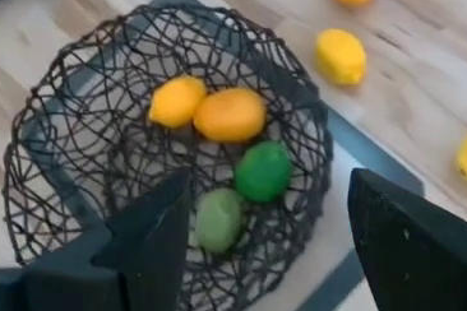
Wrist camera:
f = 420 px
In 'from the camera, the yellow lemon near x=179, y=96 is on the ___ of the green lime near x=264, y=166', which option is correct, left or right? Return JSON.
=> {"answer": "left"}
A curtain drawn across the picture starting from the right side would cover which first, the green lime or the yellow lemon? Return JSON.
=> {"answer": "the green lime"}
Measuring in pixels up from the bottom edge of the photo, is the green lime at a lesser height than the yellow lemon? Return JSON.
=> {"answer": "yes"}
